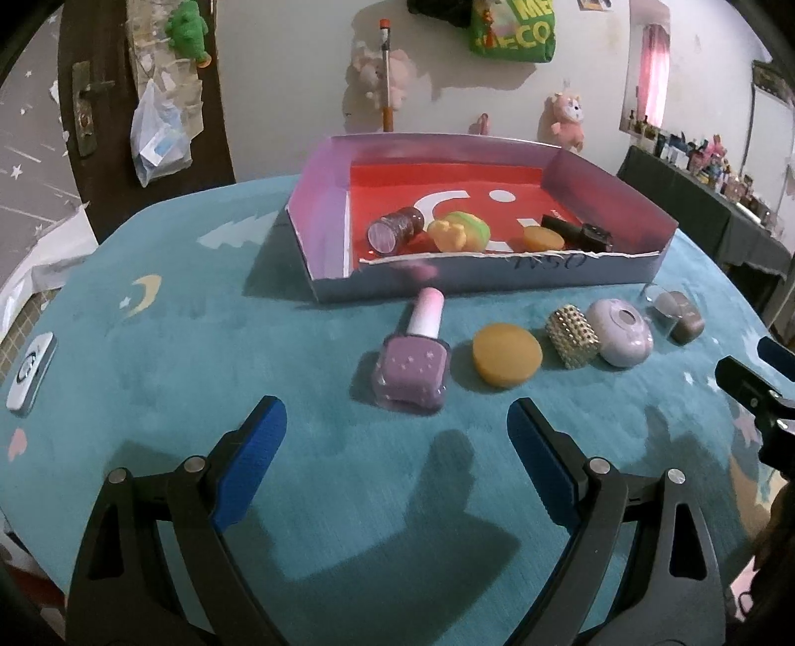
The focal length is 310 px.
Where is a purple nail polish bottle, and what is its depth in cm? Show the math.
Position in the image: (412, 366)
Opposite edges: (384, 344), (449, 354)
Size in pixels = sqrt((449 - 384)**2 + (354 - 344)**2) = 66 px
True size ~ 3.2 cm
Depth = focal length * true size / size in pixels = 310 * 3.2 / 66 = 15.0 cm
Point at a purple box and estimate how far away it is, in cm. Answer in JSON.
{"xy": [462, 270], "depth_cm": 18.2}
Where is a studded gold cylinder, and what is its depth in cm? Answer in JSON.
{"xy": [570, 330], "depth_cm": 15.4}
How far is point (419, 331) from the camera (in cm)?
16.1
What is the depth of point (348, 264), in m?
0.229
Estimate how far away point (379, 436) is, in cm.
13.5
